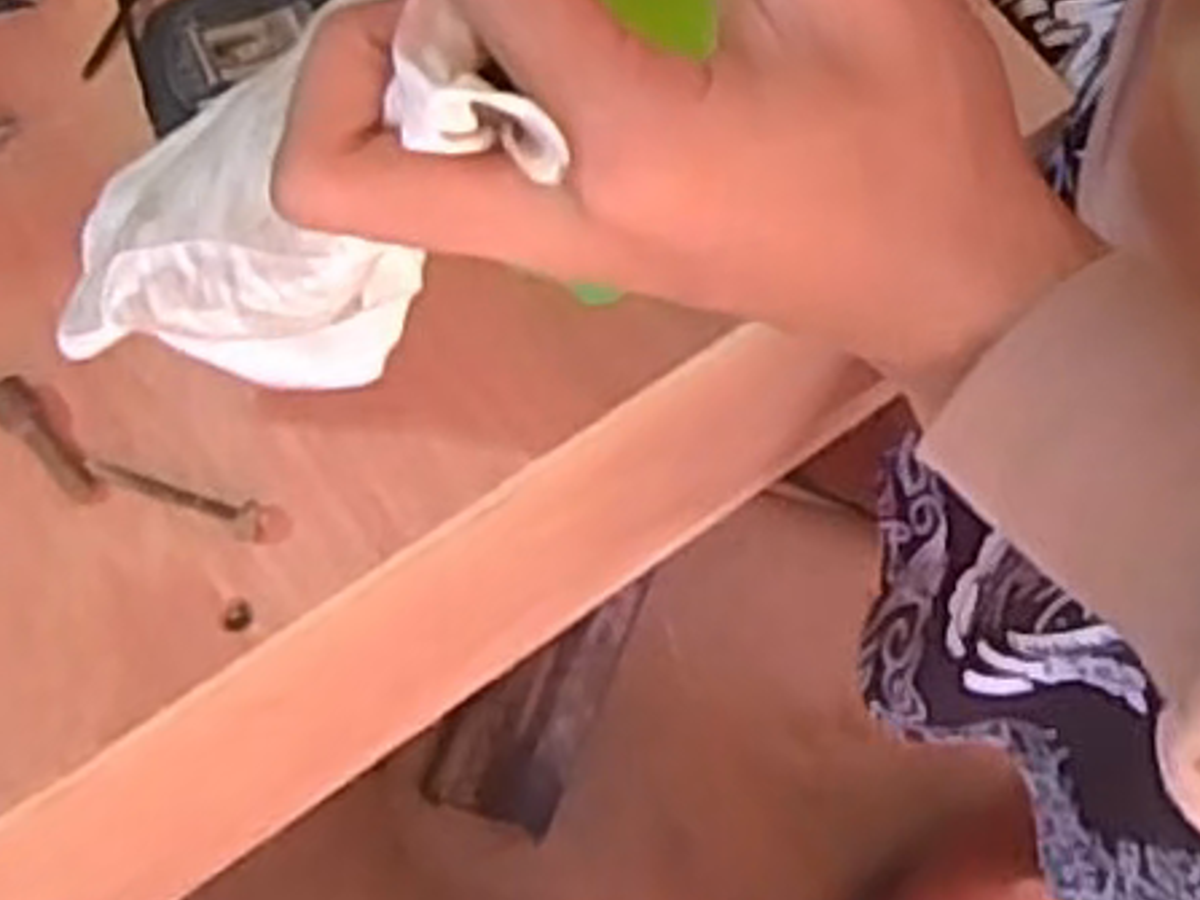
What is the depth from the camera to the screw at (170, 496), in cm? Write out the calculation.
Edges: (92, 474), (272, 526)
Real span parallel to the image plane ~ 4.7 cm
Span in pixels = sqrt((272 - 92)**2 + (526 - 474)**2) = 187 px
Focal length ~ 1780 px
Distance from the camera = focal length * real span / span in pixels = 1780 * 4.7 / 187 = 44.7 cm
